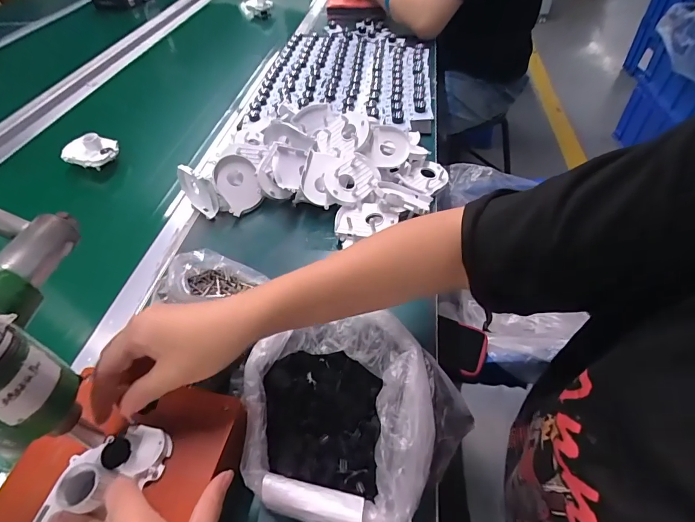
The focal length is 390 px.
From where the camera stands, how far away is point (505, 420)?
49.4 cm

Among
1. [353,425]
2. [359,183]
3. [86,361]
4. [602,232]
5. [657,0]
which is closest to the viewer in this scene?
[602,232]

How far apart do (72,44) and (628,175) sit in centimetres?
145.9

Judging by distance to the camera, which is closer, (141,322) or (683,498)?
(683,498)

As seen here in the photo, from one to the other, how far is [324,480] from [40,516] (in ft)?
0.651

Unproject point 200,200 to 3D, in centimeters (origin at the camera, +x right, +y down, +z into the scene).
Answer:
(-21.9, -9.1, 57.3)

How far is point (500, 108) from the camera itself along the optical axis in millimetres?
1086

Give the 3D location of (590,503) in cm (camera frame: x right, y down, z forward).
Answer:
(14.1, 14.0, 23.1)

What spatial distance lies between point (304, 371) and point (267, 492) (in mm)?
125

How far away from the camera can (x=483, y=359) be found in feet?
1.838

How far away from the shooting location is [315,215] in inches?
21.87

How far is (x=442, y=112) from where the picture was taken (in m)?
1.108

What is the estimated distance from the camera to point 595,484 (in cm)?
23.3

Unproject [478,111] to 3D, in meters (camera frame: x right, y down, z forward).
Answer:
(0.374, -0.430, 1.095)

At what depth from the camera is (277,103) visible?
74.0cm

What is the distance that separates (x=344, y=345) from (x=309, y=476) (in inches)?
4.69

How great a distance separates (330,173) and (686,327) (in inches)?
16.48

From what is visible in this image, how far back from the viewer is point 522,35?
1.028 metres

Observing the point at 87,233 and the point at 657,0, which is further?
the point at 657,0

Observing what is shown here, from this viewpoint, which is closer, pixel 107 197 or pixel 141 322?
pixel 141 322

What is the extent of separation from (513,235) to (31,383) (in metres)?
0.315

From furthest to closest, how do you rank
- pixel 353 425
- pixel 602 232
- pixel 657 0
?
1. pixel 657 0
2. pixel 353 425
3. pixel 602 232

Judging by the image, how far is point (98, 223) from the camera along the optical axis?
2.927ft
